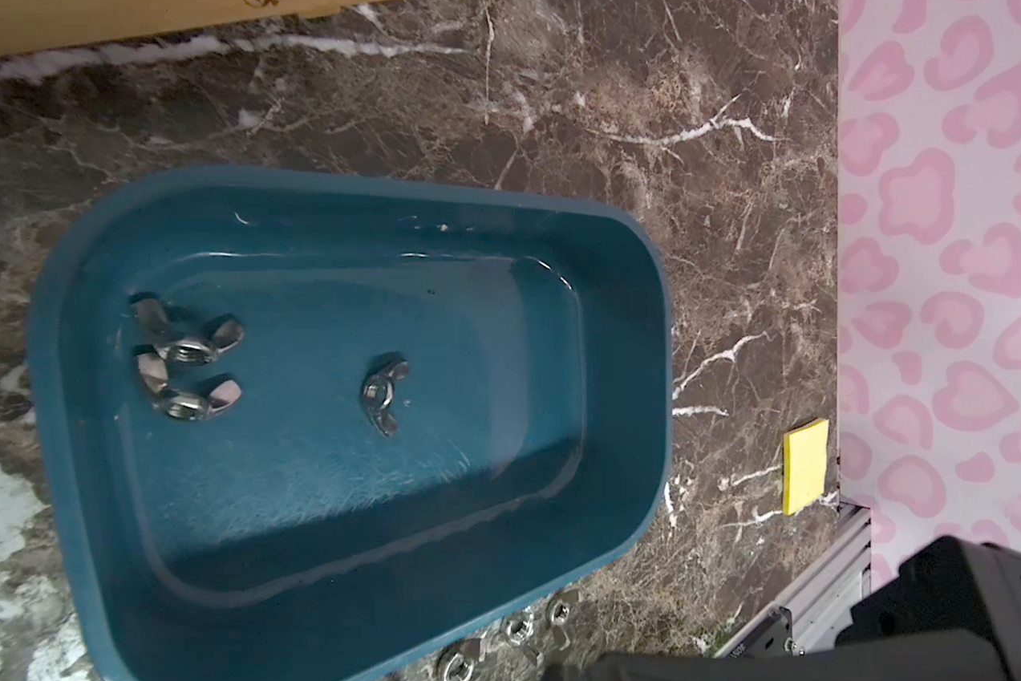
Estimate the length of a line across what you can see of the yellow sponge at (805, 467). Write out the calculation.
Real size ≈ 8.0 cm
Opposite edges: (805, 506), (806, 424)
Size in pixels = √((806 − 805)² + (506 − 424)²) = 82 px
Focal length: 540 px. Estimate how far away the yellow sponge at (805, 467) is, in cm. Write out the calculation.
Depth = focal length × real size ÷ size in pixels = 540 × 8.0 ÷ 82 = 52.7 cm
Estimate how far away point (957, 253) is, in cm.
57.3
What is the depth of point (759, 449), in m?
0.49
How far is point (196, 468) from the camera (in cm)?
20.7
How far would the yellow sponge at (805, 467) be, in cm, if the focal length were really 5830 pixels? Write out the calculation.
Depth = focal length × real size ÷ size in pixels = 5830 × 8.0 ÷ 82 = 568.8 cm
